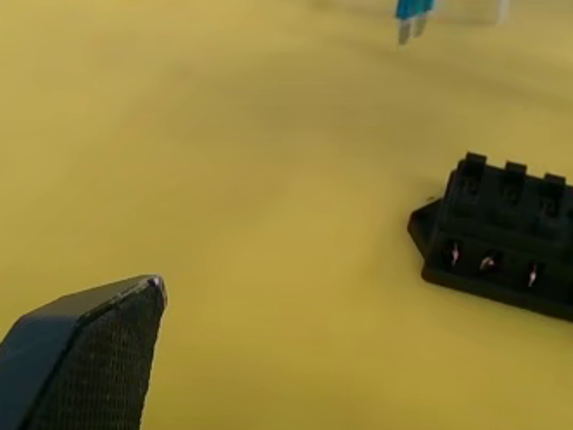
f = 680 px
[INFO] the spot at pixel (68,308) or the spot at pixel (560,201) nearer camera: The spot at pixel (68,308).
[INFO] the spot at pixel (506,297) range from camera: 23.3 cm.
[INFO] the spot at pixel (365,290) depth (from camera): 24.2 cm.
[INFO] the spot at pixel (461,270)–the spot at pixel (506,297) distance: 1.8 cm.
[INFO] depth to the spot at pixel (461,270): 23.6 cm.
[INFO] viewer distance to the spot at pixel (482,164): 24.3 cm.
